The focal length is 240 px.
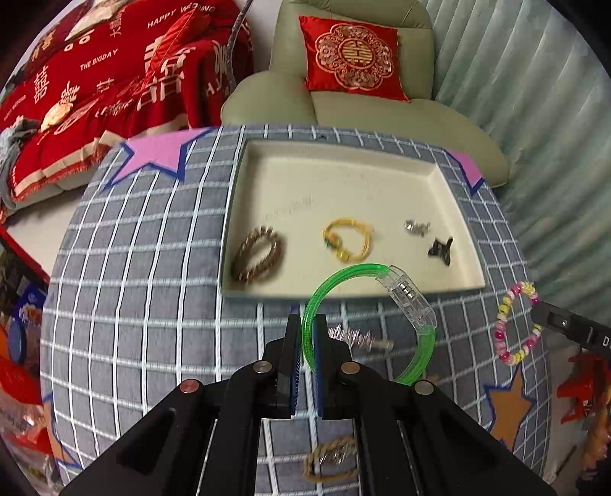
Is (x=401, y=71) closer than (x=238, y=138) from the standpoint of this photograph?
No

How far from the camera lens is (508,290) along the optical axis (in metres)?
0.260

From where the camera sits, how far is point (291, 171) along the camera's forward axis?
11.27 inches

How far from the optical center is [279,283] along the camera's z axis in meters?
0.217

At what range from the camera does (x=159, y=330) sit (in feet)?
0.595

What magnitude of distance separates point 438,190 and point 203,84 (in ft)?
2.252

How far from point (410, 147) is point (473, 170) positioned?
0.162 m

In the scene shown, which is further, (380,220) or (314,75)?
(314,75)

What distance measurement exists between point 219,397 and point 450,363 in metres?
0.235

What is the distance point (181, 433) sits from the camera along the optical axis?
45 millimetres

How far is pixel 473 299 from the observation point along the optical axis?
0.242m

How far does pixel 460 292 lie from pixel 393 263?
8.8 centimetres

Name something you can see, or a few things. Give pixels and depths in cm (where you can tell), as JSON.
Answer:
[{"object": "checked cloth", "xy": [145, 298], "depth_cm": 19.2}, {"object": "cream tray", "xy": [344, 183], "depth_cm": 28.9}, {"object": "green bangle", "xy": [426, 347]}, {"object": "red throw", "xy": [115, 76]}]

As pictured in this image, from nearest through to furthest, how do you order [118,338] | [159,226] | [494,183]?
[118,338] → [159,226] → [494,183]

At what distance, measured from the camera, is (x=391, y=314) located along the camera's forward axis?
22.0 cm

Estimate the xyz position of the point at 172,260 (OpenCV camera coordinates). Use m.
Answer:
(-0.140, -0.001, 0.215)

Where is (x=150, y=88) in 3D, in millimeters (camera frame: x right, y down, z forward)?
(-481, -525, 448)

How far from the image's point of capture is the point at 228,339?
0.189 metres
